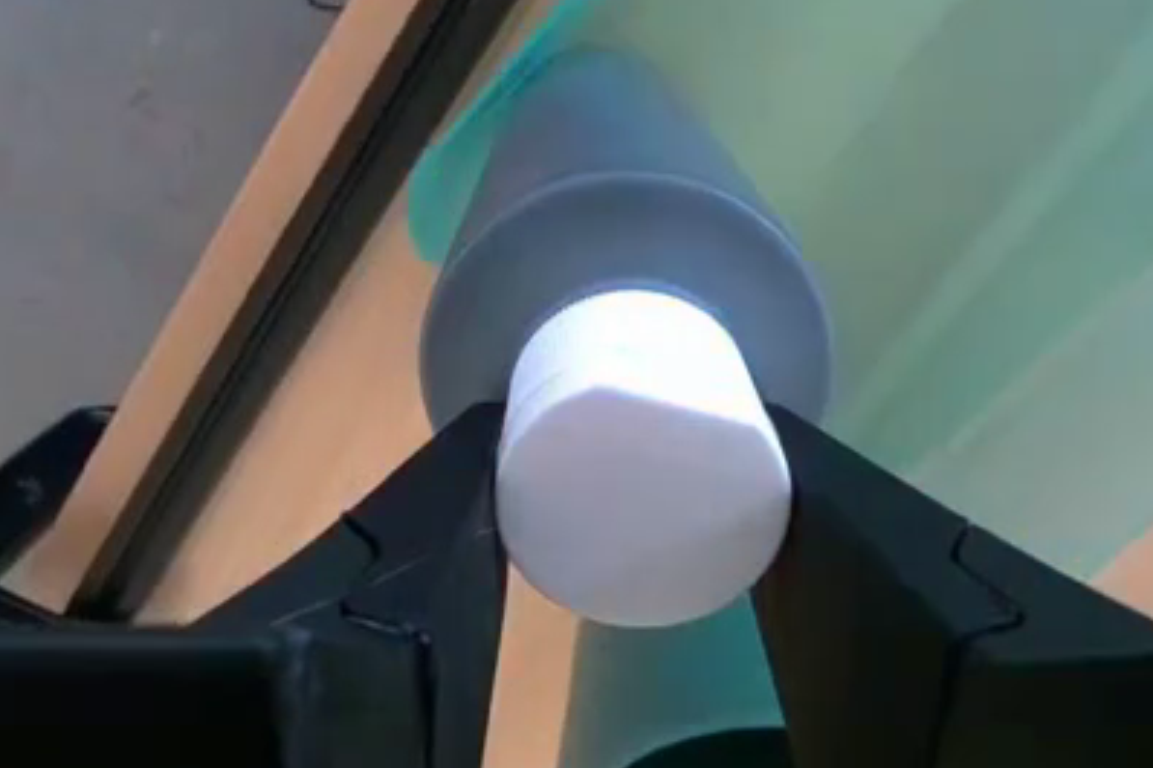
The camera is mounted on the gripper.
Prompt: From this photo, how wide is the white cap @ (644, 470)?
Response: 2.5 centimeters.

